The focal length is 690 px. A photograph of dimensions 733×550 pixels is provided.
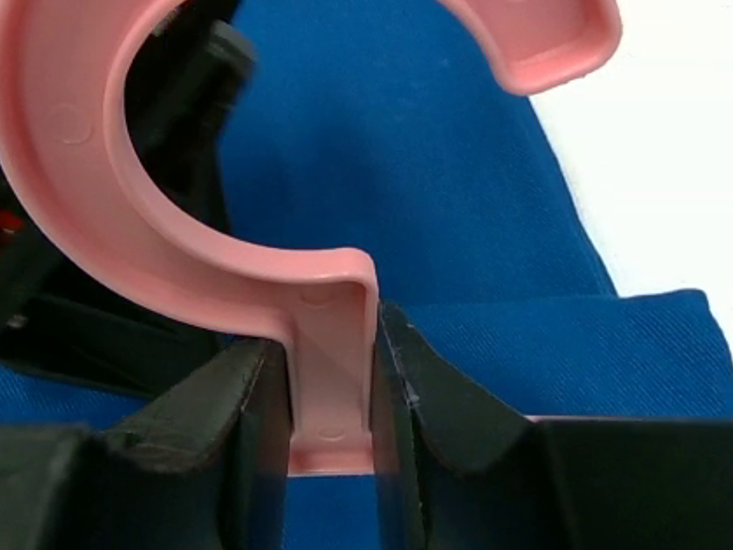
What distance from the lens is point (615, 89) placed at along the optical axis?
1.075 feet

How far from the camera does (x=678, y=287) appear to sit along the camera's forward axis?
288mm

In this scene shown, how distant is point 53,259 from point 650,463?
0.513 ft

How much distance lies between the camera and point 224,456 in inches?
2.65

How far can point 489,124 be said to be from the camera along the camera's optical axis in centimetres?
31.6

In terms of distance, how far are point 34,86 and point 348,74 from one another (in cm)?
27.0

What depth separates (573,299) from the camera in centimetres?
26.4

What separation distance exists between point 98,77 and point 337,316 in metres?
0.06

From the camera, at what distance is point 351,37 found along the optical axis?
13.57 inches

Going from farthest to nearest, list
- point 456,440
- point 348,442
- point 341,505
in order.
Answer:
point 341,505 > point 348,442 > point 456,440

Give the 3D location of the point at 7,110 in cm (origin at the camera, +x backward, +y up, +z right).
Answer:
(-7.8, 1.9, -4.3)

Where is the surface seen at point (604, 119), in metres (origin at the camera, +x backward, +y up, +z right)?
(-0.322, 0.073, 0.111)

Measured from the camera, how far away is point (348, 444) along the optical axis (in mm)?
140

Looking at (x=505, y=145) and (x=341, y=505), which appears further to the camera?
(x=505, y=145)

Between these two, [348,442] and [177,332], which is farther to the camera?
[177,332]

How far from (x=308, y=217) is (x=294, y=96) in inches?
2.72

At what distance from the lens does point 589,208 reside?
30.6cm
